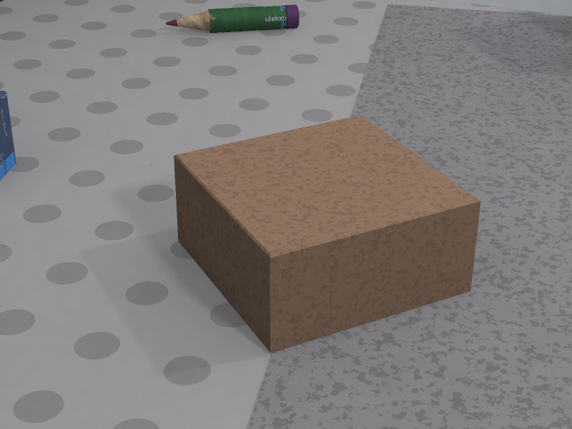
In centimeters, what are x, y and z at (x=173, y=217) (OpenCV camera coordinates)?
(-5.8, 0.1, 53.7)

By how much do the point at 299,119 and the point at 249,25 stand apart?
15.6 centimetres

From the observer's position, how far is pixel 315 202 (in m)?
0.450

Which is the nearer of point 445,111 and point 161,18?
point 445,111

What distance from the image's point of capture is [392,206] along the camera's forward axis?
17.62 inches

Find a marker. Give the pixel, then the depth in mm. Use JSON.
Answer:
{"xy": [242, 19], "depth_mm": 769}

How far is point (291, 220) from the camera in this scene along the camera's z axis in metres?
0.437

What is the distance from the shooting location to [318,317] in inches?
17.32

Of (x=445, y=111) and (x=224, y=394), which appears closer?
(x=224, y=394)

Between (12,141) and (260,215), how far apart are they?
20.3 cm

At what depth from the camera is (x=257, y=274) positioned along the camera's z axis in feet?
1.406

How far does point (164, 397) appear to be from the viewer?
1.354ft

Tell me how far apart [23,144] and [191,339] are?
22.1 centimetres

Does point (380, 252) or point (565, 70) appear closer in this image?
point (380, 252)

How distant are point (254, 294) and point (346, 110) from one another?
246mm

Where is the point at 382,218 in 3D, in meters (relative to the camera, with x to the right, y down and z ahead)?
(0.041, 0.002, 0.439)

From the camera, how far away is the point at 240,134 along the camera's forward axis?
625 mm

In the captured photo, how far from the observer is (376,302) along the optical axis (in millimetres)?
452
